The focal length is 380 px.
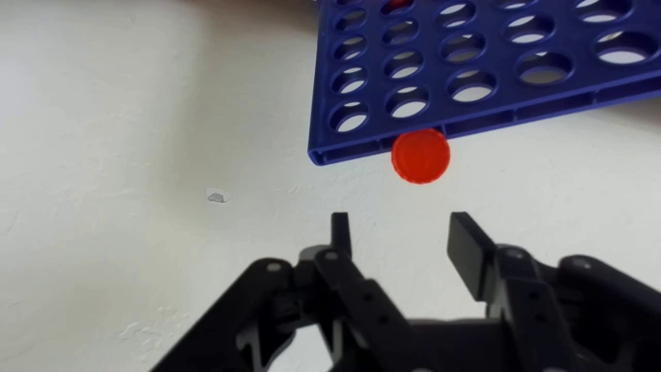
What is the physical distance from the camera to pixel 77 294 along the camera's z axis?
25.9 centimetres

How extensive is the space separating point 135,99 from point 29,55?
98mm

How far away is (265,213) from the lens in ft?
1.068

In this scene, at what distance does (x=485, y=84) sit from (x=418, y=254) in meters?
0.184

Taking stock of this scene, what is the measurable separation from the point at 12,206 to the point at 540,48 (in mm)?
360

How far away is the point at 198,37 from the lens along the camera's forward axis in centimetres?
40.6

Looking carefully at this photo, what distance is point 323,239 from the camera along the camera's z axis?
32.7 centimetres

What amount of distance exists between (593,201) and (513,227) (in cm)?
13.4

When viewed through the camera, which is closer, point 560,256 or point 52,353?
point 52,353

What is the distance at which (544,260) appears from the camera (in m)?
0.386

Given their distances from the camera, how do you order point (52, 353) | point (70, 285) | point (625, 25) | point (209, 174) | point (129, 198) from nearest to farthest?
1. point (625, 25)
2. point (52, 353)
3. point (70, 285)
4. point (129, 198)
5. point (209, 174)

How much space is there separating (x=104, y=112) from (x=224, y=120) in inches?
3.97

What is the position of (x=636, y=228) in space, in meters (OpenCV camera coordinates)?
(0.356, 0.048, 0.446)

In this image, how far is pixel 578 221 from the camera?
0.427 m

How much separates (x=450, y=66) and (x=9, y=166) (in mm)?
325

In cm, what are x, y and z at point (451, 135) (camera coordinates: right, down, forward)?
(6.3, -2.8, 20.4)

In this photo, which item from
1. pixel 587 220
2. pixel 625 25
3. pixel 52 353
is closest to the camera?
pixel 625 25

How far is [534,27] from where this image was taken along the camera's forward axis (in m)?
0.209

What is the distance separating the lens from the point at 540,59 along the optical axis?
0.197 metres

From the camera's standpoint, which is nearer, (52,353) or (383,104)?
(383,104)

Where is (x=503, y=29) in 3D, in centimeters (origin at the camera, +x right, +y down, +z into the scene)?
(9.6, -9.0, 21.5)

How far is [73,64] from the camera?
0.346 metres

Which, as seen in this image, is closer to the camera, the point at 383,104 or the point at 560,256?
the point at 383,104
